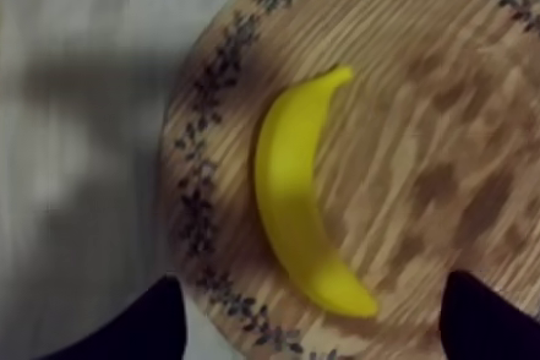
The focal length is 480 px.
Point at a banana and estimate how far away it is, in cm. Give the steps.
Pixel: (322, 276)
Edges: (298, 85), (323, 309)
Size in pixels = sqrt((323 - 298)^2 + (309 - 85)^2) = 225 px
Real size ≈ 15.0 cm
Distance = focal length * real size / size in pixels = 480 * 15.0 / 225 = 32.0 cm
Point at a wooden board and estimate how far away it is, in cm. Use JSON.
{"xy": [464, 172], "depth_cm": 31.3}
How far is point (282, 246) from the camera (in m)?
0.297
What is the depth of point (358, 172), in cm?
31.5
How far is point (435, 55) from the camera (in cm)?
31.6
